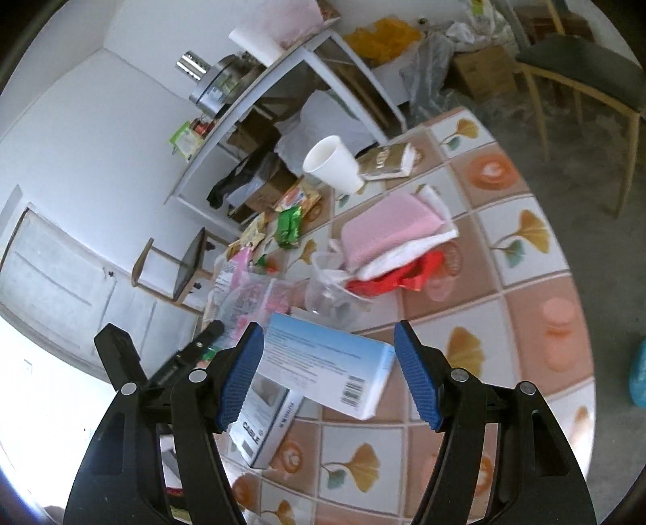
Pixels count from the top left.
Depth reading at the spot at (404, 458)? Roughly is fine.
6 inches
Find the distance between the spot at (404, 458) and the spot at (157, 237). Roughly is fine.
81 inches
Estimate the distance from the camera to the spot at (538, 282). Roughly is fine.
6 inches
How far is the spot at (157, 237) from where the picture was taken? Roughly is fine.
63 inches
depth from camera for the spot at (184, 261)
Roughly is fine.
56 inches
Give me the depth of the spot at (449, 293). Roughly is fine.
8 inches
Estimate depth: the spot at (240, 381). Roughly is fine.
3 inches
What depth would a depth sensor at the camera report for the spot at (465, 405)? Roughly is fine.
2 inches
